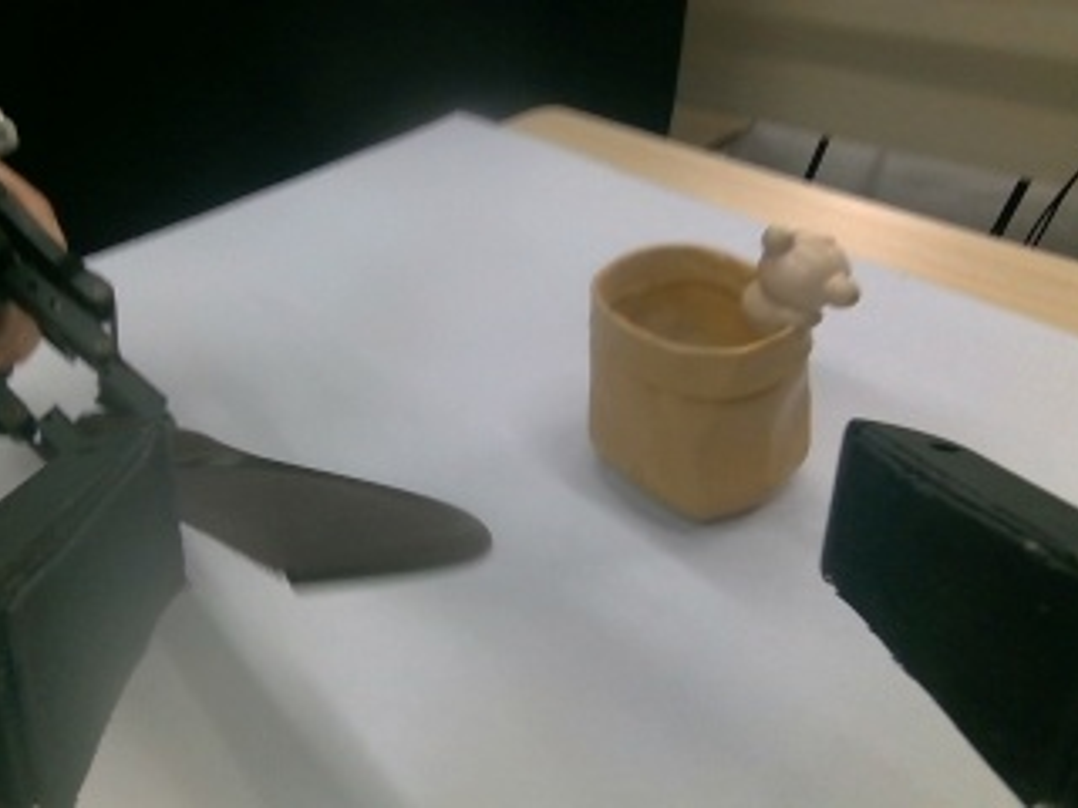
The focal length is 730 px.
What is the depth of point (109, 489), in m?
0.075
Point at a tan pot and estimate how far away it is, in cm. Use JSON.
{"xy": [699, 415], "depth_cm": 24.8}
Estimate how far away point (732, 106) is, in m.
1.642
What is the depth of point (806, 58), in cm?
145.7
